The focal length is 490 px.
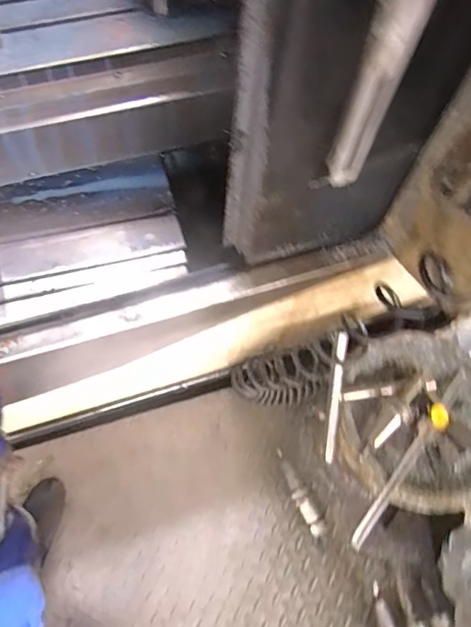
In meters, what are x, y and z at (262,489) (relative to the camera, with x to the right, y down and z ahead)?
(0.058, 0.391, 1.187)

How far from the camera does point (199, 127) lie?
1.07 meters

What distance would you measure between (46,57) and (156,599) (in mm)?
1139

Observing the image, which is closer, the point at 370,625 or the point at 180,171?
the point at 370,625

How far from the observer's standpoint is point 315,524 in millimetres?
1143

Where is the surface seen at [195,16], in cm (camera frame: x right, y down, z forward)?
(-8.6, -63.8, 96.9)

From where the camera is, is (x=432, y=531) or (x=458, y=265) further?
(x=432, y=531)

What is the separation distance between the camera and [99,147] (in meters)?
1.04

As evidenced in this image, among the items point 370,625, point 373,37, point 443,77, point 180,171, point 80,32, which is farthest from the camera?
point 180,171

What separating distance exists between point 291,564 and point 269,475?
0.18 meters

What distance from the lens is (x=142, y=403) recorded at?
124.0 centimetres

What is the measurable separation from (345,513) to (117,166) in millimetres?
999

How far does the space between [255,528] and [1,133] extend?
3.345ft

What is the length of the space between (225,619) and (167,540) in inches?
7.48

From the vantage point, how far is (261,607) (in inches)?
43.85

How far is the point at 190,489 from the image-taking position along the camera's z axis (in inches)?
46.89

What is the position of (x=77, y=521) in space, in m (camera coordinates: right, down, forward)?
(-0.357, 0.453, 1.149)

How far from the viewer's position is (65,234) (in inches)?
44.74

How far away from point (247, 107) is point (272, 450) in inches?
33.60

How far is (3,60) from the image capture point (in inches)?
34.59

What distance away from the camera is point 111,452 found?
1207 mm

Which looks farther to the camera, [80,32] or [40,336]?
[80,32]

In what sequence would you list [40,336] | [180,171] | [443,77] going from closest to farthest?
[443,77] < [40,336] < [180,171]
